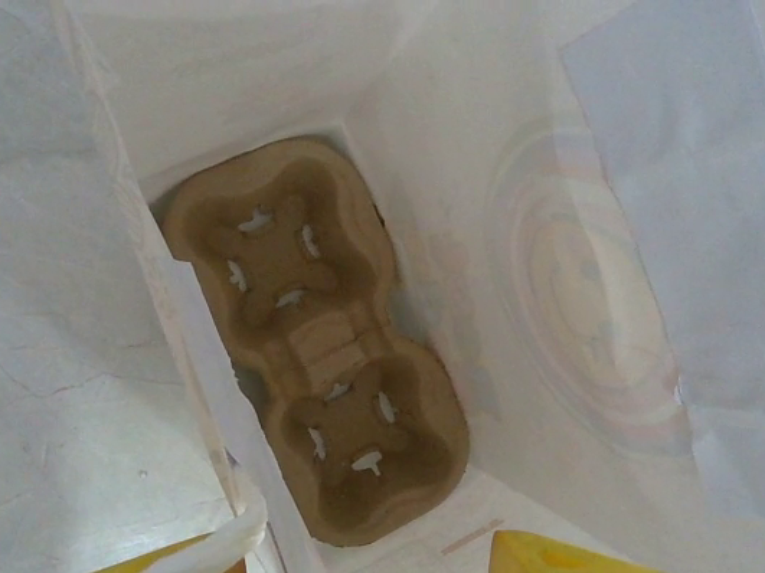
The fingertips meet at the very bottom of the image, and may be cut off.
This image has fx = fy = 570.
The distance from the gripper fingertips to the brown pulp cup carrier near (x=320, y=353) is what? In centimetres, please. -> About 23.5 centimetres.
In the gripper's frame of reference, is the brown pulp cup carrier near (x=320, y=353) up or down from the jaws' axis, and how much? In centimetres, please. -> Down 7.3 centimetres.
